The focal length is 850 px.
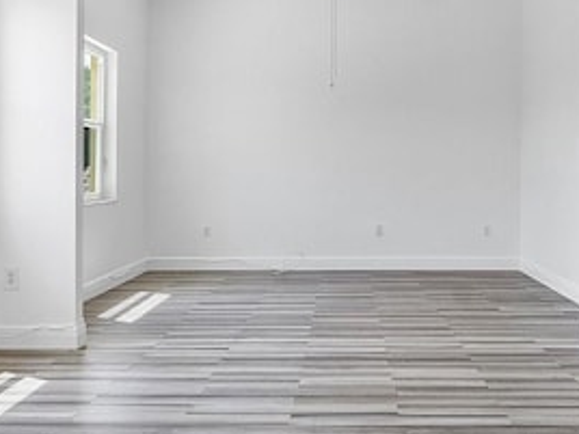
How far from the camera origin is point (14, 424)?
3.56 meters

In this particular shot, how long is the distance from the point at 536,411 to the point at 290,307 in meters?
3.04

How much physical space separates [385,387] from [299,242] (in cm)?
493

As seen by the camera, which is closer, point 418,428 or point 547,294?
point 418,428

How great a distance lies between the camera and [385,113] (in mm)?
8813

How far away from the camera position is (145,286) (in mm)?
7752

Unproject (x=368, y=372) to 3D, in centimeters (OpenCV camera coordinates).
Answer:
(41, 79, 438)

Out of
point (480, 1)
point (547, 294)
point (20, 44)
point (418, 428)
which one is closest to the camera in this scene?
point (418, 428)

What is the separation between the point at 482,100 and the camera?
28.8 ft

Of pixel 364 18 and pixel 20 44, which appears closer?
pixel 20 44

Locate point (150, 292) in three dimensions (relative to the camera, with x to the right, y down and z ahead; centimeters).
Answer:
(-117, 63, 734)

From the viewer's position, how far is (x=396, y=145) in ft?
29.0

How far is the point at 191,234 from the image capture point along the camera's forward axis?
29.5 ft

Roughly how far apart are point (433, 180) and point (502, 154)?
772 mm

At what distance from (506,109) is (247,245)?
3.07m

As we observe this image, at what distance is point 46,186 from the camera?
16.2 ft

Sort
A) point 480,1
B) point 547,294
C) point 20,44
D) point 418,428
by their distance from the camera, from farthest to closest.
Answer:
point 480,1 > point 547,294 > point 20,44 > point 418,428

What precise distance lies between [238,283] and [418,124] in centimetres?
258

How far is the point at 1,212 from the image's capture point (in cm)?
495

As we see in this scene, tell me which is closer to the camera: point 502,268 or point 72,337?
point 72,337

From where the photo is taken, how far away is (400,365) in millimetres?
4539

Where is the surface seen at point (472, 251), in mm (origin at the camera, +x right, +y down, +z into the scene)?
(1920, 357, 8858)

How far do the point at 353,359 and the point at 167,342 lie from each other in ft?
3.94
